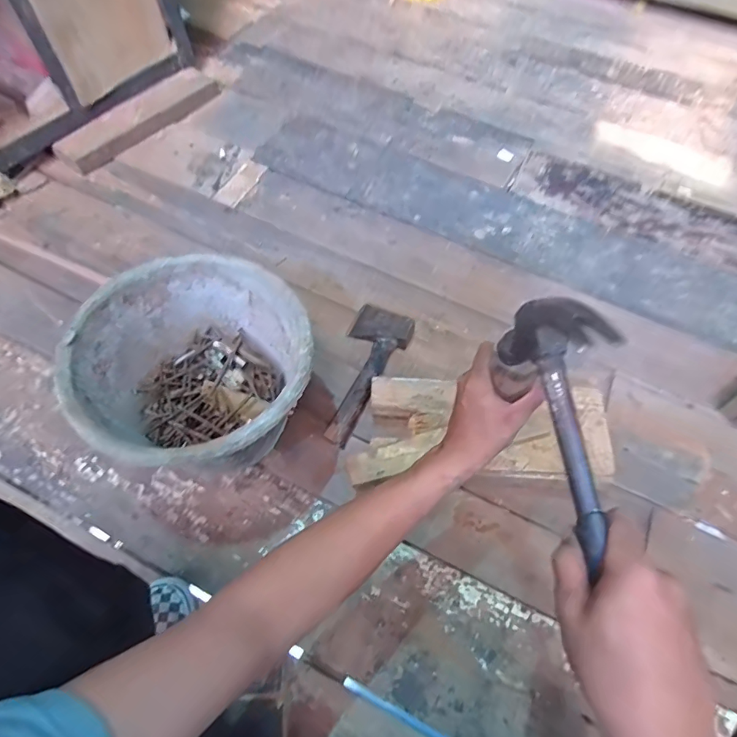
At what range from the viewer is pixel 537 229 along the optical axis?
926mm

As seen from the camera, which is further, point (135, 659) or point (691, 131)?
point (691, 131)

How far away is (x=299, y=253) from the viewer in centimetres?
88.0

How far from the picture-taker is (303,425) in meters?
0.701

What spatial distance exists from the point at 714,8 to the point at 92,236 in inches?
69.66

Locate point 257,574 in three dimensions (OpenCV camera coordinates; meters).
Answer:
(-0.087, 0.161, 0.352)

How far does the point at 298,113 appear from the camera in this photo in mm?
1079

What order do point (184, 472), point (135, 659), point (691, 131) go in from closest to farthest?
point (135, 659) < point (184, 472) < point (691, 131)

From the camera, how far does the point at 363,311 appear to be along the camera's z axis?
0.814 m

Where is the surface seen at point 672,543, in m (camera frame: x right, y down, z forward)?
(0.436, 0.251, 0.645)

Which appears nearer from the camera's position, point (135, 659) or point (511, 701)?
point (135, 659)

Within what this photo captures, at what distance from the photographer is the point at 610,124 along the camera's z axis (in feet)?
3.658

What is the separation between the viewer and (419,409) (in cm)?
65.5

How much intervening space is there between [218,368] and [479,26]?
134.5cm

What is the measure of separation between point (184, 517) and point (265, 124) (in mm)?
872

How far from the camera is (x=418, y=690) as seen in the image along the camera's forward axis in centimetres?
54.4

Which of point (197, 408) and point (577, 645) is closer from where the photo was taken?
point (577, 645)

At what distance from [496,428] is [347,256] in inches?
21.24

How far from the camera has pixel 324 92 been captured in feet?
3.641

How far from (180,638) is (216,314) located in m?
0.459

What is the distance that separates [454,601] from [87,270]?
87.1 centimetres

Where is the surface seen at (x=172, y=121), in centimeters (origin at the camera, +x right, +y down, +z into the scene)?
(-44.6, -56.3, 102.4)

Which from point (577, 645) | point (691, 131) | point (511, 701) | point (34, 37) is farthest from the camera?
point (691, 131)
